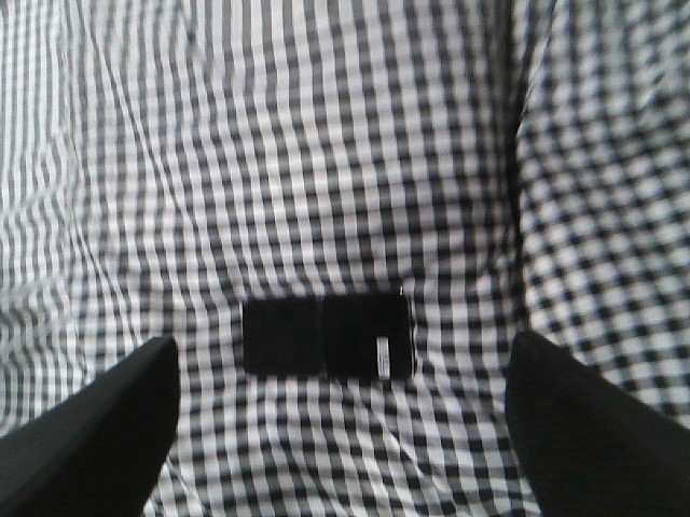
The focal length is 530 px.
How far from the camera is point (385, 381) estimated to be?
0.44 metres

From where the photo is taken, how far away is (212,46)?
50.1 centimetres

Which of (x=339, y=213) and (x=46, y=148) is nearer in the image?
(x=339, y=213)

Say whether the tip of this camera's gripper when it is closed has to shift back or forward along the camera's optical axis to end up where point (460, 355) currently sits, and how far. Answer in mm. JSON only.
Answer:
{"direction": "forward", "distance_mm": 302}

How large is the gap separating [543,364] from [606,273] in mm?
356

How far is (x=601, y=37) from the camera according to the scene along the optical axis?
444mm

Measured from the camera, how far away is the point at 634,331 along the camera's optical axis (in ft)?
1.35

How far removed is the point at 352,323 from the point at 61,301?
40.1 centimetres

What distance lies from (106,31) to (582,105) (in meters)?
0.48

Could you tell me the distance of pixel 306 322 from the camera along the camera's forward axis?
1.578ft

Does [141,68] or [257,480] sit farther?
[141,68]

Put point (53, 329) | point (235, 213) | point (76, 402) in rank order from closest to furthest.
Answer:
point (76, 402) → point (235, 213) → point (53, 329)

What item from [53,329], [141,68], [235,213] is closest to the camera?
[235,213]

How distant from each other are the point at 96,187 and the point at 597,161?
1.565 feet

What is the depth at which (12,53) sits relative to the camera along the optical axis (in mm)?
735

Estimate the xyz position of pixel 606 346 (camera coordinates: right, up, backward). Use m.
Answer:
(0.201, -0.079, -0.416)

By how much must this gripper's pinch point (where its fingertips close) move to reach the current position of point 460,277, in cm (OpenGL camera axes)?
(9.0, 0.3, -30.2)

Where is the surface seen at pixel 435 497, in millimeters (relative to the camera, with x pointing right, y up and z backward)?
(67, -195, -412)

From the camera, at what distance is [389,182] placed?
0.43 meters

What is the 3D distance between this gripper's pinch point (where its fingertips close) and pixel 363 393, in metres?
0.34

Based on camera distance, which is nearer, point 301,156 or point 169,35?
point 301,156

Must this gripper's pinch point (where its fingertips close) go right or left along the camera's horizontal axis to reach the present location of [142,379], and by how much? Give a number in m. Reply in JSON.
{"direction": "left", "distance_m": 0.037}

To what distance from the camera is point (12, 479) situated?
64mm

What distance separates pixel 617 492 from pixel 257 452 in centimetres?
42.7

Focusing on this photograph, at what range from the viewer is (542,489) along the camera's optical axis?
0.10m

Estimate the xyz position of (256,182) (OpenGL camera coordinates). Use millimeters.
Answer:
(-81, 55, -472)

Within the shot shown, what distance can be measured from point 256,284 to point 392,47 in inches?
9.49
